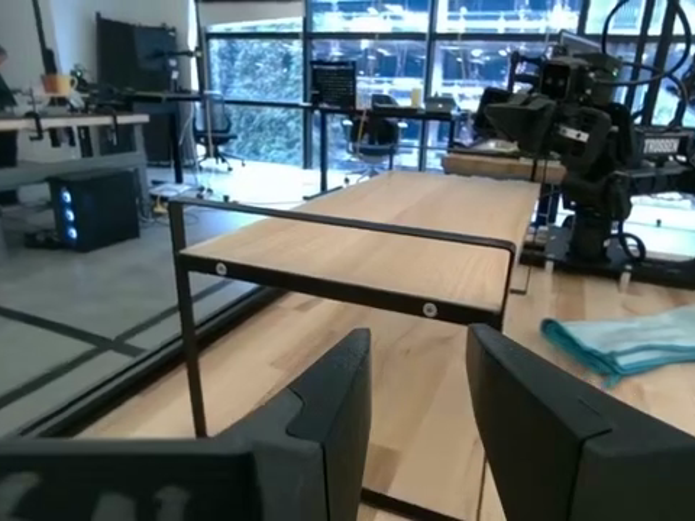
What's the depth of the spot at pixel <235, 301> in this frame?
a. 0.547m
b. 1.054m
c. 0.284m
a
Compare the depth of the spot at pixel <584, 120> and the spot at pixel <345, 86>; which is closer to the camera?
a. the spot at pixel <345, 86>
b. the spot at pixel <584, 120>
b
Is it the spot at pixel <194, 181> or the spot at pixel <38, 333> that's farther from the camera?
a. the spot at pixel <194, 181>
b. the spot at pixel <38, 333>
a
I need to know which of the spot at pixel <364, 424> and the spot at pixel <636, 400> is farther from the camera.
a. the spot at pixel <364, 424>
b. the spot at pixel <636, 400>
b
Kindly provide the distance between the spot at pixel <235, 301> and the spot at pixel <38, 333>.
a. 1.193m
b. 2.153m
b
